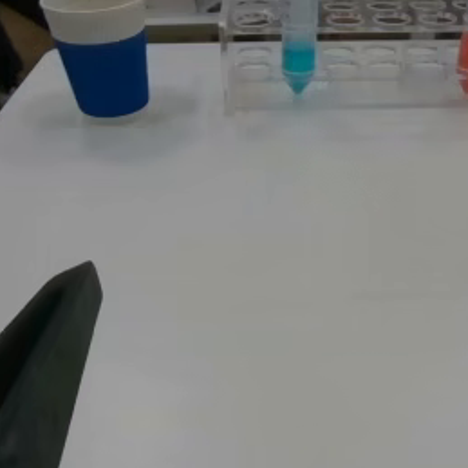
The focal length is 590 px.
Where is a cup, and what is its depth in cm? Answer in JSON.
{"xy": [94, 11], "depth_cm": 41.8}
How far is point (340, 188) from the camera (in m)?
0.41
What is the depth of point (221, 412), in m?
0.28
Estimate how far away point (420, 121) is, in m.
0.48
